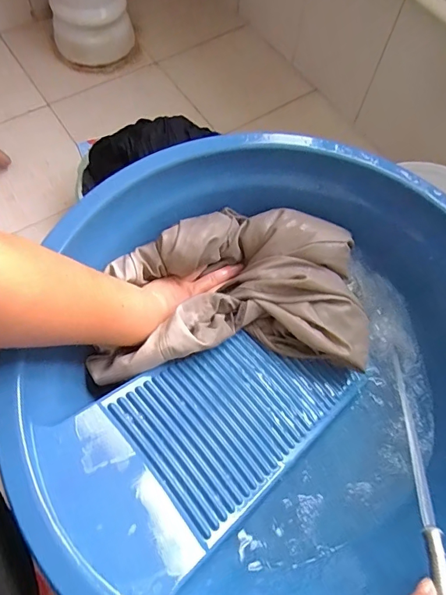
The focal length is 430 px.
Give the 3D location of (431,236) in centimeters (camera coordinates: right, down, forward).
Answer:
(23.3, -6.9, 47.7)

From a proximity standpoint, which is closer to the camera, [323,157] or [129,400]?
[129,400]

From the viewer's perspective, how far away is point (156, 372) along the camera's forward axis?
16.30 inches

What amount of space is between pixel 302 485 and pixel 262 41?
115.9cm

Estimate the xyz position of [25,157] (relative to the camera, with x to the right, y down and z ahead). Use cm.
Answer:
(-45.0, -31.9, 97.1)

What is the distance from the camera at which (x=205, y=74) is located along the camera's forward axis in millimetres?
1185

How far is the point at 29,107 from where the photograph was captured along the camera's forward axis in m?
1.025

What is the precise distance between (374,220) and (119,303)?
12.42 inches

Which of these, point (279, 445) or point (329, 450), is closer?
point (279, 445)

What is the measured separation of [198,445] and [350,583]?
0.199 m

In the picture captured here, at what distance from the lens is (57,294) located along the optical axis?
303 mm

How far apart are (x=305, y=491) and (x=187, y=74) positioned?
112.2 centimetres

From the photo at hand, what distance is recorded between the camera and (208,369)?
435mm

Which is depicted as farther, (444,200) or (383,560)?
(444,200)

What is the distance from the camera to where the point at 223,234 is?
47.4cm

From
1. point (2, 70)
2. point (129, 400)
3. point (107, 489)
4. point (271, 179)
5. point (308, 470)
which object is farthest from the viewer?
point (2, 70)

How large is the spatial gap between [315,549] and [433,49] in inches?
34.15

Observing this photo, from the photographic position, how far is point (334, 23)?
1.004 metres

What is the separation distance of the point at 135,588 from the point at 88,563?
3.7cm

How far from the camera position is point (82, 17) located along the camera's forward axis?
102.1 cm

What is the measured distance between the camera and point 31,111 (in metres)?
1.026

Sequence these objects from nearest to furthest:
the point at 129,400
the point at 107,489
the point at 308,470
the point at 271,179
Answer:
the point at 107,489, the point at 129,400, the point at 308,470, the point at 271,179

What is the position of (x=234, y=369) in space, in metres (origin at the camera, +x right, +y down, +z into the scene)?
(0.012, 0.076, 0.446)
